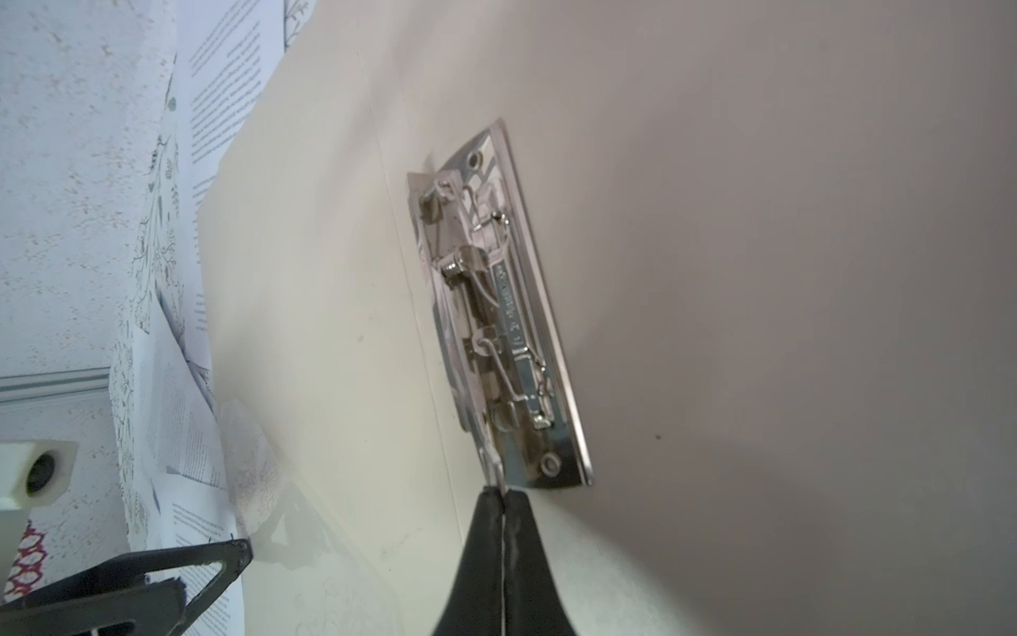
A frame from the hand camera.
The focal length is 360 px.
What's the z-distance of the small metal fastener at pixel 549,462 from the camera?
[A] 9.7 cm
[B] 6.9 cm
A
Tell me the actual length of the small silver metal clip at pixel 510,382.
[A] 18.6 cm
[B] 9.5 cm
B
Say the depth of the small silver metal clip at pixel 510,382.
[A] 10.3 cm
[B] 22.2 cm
A
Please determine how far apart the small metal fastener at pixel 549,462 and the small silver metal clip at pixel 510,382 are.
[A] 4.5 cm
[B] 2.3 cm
B
